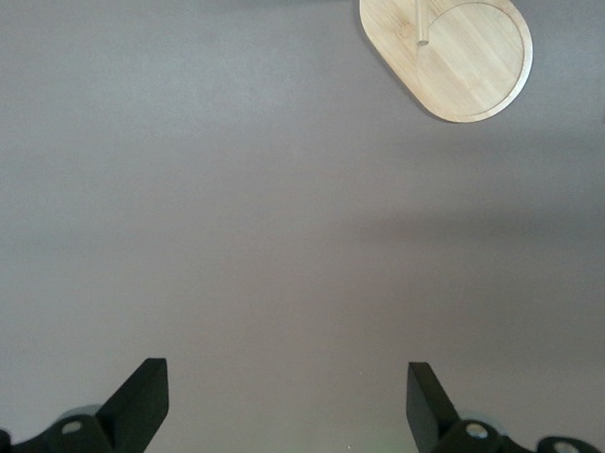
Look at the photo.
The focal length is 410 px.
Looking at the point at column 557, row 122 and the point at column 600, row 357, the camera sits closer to the point at column 557, row 122.
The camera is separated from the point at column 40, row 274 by 60.0 centimetres.
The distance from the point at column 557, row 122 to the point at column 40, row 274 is 72.2 centimetres.
